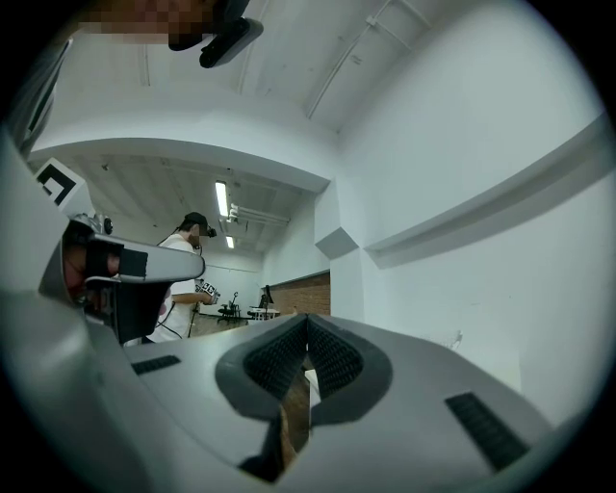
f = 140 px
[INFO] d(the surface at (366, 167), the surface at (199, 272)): 126.5 centimetres
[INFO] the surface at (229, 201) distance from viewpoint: 292.1 centimetres
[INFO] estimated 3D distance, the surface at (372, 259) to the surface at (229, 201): 310.8 centimetres
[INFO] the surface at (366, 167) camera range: 104.5 centimetres
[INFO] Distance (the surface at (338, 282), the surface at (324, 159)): 114.6 centimetres
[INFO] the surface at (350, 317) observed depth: 89.7 centimetres
